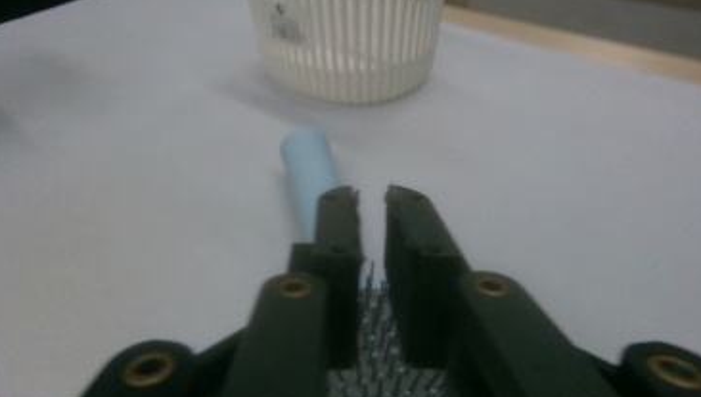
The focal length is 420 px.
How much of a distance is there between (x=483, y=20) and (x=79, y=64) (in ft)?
1.415

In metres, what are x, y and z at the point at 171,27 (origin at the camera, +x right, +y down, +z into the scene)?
(-0.195, -0.186, 0.441)

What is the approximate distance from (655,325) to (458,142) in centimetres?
14.7

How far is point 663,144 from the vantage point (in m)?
0.281

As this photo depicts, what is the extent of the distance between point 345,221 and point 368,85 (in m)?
0.234

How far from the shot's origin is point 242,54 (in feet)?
1.275

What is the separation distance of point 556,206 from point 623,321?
0.071 m

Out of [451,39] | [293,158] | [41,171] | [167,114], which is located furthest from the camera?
[451,39]

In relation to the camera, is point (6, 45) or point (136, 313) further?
point (6, 45)

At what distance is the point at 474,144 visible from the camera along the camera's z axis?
283 millimetres

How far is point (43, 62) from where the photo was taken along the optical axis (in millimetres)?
390

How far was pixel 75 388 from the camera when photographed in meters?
0.169

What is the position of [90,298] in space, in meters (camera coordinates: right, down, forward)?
(-0.128, 0.049, 0.200)

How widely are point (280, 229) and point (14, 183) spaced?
187 mm

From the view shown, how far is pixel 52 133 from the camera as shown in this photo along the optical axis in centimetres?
30.4

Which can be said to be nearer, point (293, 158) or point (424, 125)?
point (293, 158)

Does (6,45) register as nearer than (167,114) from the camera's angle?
No

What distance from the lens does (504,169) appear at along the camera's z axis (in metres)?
0.263

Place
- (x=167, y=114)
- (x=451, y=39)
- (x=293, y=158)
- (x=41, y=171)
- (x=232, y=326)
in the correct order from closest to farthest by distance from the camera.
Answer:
1. (x=232, y=326)
2. (x=293, y=158)
3. (x=41, y=171)
4. (x=167, y=114)
5. (x=451, y=39)

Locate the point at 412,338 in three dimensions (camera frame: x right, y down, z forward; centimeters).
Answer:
(1.1, 2.6, 7.8)

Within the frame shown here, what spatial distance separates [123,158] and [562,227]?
0.913ft

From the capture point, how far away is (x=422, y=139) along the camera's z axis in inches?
11.32

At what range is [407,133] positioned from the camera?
11.53 inches
